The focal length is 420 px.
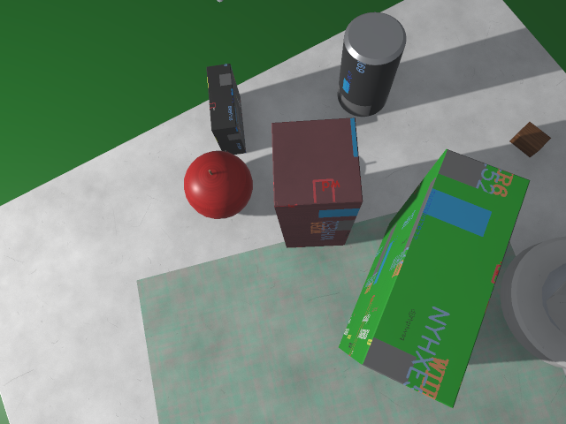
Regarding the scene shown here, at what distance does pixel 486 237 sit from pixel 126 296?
410 mm

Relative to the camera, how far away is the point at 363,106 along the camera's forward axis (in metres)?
0.524

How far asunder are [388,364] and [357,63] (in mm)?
315

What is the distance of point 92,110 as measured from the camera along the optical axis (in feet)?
5.180

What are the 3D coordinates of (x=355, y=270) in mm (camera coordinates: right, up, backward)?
(87, -70, -502)

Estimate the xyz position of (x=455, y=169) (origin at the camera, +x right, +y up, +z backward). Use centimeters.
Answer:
(12.0, 3.0, -29.3)

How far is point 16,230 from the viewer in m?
0.543

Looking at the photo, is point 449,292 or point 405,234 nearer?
point 449,292

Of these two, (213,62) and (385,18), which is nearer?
(385,18)

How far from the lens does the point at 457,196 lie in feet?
0.943

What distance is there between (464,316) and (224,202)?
0.928 ft

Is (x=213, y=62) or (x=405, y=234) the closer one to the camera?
(x=405, y=234)

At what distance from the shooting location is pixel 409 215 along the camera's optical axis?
0.347 metres

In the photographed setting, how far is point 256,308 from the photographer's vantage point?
497mm

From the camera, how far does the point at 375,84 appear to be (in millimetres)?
476

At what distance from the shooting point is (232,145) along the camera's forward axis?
0.523 meters

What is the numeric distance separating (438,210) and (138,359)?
1.262 feet

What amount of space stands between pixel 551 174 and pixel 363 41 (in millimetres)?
291

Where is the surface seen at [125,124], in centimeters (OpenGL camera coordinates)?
(-58.5, 32.3, -155.4)

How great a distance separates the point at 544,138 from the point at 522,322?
0.741ft

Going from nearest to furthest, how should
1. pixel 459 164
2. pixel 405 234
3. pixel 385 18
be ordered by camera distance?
pixel 459 164, pixel 405 234, pixel 385 18

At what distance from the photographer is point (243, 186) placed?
0.478 m

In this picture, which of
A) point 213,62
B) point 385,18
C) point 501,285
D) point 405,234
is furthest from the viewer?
point 213,62
